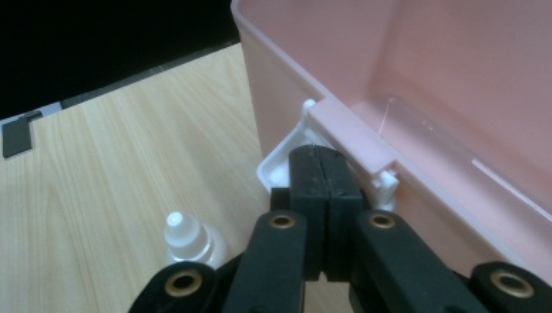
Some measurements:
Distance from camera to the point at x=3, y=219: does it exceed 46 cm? no
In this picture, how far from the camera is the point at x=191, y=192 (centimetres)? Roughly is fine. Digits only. 23
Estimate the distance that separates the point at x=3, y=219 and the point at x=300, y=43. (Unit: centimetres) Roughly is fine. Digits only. 25
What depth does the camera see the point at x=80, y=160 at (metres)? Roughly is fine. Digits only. 0.26
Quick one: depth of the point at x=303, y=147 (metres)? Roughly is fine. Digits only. 0.09
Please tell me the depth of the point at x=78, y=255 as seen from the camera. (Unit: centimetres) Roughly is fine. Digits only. 21
